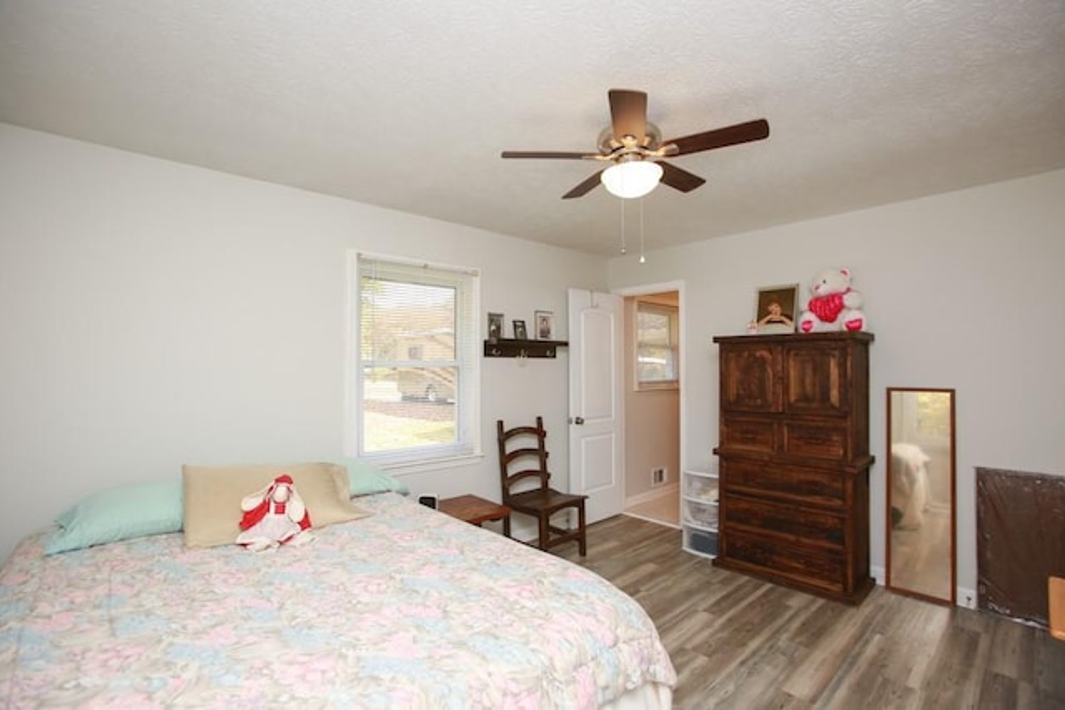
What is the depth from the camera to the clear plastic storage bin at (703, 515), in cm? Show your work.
Edge pixels: (683, 513), (718, 513)
True span parallel to the image plane ≈ 26.0 cm
Apparent span = 718 − 683 = 35 px
Focal length ≈ 500 px
Distance = focal length × true span ÷ apparent span = 500 × 26.0 ÷ 35 = 371.4 cm
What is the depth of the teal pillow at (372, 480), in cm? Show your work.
Edge pixels: (348, 488), (405, 485)
True span parallel to the image plane ≈ 32.7 cm
Apparent span = √((405 − 348)² + (488 − 485)²) = 57 px
Distance = focal length × true span ÷ apparent span = 500 × 32.7 ÷ 57 = 286.8 cm
